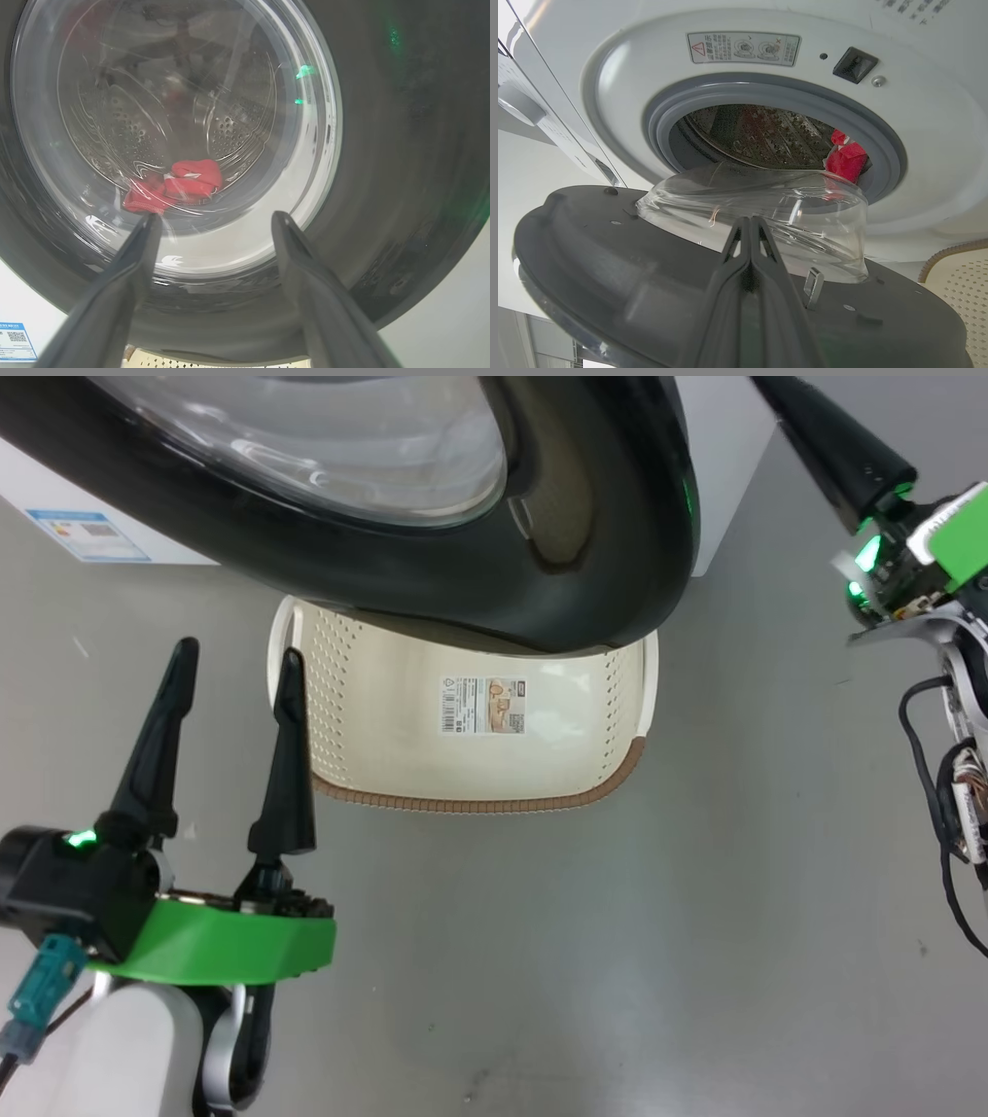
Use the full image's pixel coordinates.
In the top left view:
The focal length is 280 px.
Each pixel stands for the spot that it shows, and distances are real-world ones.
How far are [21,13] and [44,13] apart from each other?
20mm

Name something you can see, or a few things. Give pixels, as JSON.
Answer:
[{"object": "clothes", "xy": [172, 187]}]

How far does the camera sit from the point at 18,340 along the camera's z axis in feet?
1.318

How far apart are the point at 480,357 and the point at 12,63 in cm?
100.6

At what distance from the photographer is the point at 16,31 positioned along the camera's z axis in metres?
0.242

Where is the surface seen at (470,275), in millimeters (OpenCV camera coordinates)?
(714, 291, 915)

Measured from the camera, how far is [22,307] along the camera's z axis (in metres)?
0.371

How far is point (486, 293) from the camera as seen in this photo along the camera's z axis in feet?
2.789

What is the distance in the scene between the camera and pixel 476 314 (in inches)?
30.18

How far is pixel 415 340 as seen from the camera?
66.0 cm

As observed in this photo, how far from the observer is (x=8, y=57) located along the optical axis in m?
0.244

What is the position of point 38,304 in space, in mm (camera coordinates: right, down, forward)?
(-309, 182, 373)

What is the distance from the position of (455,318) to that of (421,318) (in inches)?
3.96

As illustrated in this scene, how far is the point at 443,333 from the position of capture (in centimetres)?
69.1
